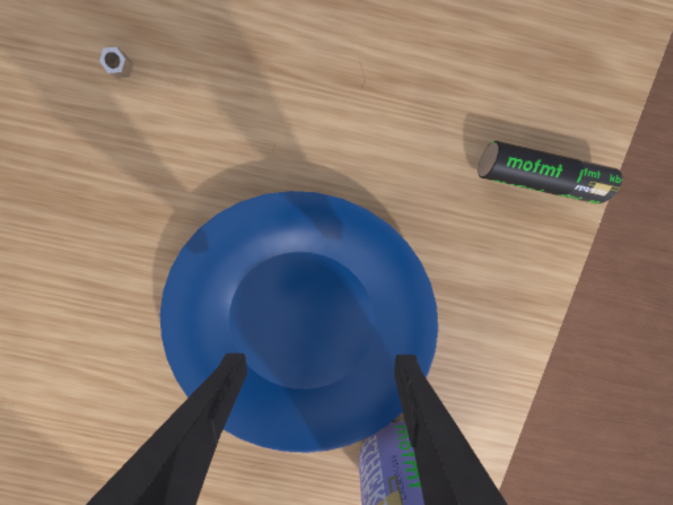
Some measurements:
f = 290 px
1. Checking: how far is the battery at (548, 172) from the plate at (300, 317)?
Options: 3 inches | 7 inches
7 inches
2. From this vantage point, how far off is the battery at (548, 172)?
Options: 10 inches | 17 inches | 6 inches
6 inches
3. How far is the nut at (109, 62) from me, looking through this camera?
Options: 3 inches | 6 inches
6 inches
